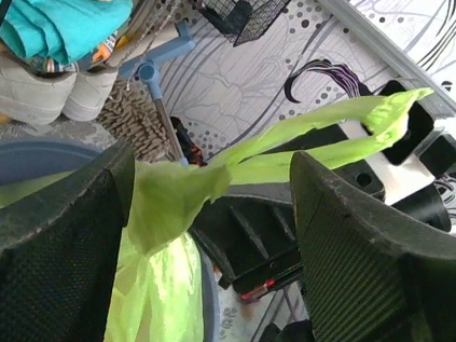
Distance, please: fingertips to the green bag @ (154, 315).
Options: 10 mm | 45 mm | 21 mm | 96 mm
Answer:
96 mm
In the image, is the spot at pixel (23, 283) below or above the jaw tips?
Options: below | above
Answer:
below
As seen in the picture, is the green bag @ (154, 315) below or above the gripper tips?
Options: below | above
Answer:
below
